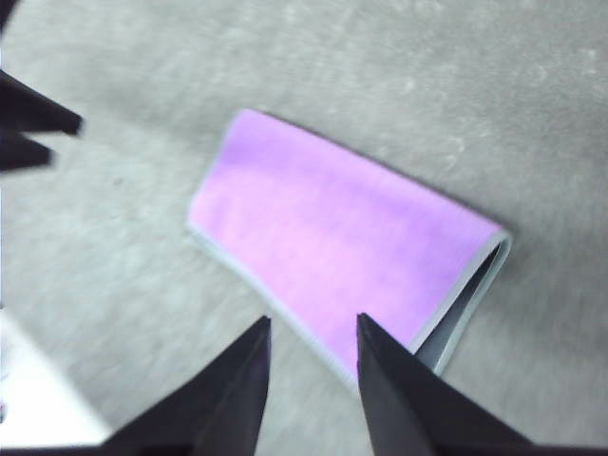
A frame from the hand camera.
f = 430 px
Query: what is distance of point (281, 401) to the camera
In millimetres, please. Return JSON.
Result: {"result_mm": 292}
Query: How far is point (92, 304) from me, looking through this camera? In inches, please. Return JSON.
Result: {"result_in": 16.1}
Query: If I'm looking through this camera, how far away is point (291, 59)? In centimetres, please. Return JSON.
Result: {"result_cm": 37.4}
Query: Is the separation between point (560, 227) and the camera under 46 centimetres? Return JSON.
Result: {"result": true}
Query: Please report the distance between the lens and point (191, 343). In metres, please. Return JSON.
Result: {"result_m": 0.341}
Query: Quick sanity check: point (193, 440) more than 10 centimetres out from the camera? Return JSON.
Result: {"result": false}
